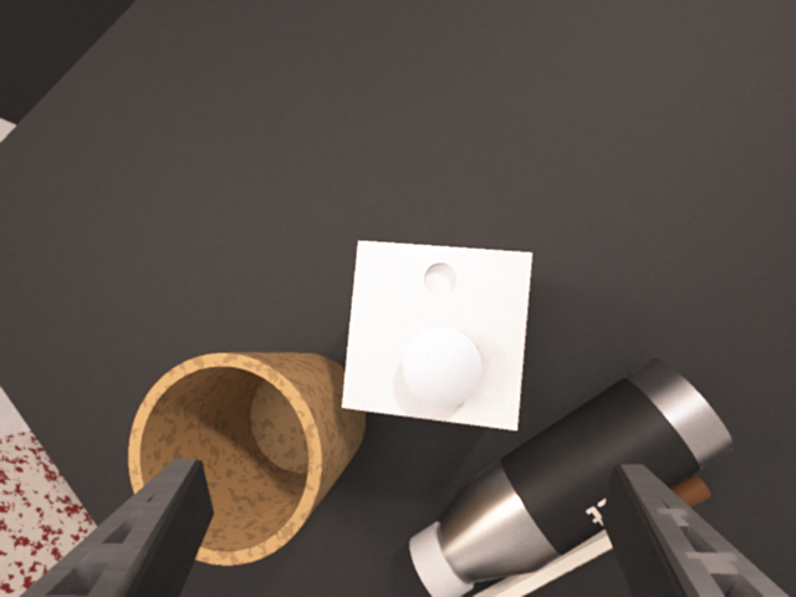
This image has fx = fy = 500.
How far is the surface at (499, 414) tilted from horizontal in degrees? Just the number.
0

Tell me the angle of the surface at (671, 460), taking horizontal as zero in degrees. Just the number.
19

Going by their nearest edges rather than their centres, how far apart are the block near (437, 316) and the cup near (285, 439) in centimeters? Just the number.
0.8

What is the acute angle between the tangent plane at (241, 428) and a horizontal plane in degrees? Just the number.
86

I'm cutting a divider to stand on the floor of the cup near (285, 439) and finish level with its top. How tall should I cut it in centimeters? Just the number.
7.9

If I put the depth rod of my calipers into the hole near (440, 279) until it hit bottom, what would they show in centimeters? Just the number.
0.5

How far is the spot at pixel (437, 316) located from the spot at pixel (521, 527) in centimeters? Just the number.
9.2

